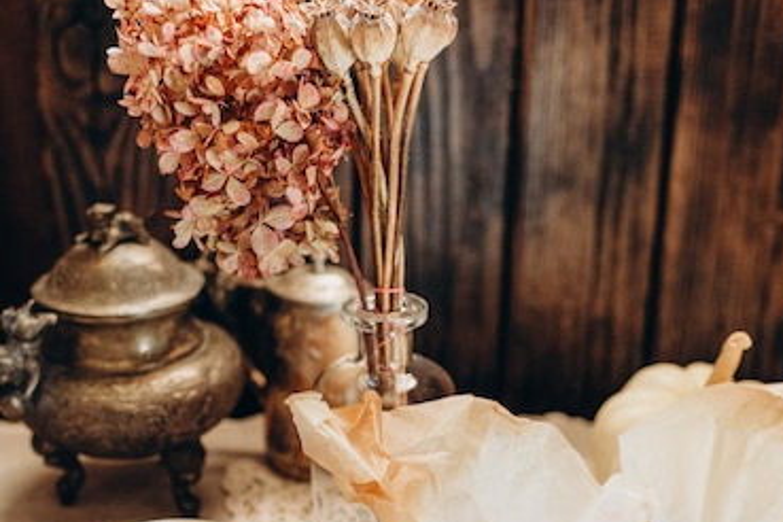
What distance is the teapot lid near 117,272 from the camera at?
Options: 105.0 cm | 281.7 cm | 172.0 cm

105.0 cm

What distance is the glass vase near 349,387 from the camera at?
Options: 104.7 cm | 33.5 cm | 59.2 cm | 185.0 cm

104.7 cm

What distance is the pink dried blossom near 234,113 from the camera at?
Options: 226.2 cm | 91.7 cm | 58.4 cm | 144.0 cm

91.7 cm

